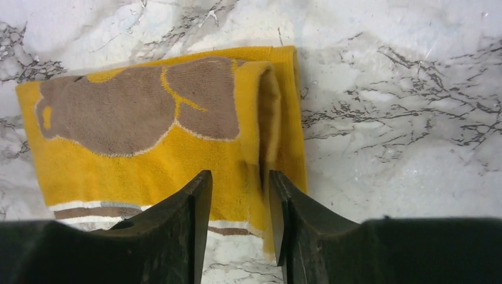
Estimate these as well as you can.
Distance from the fingertips to the towel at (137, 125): 10 cm.
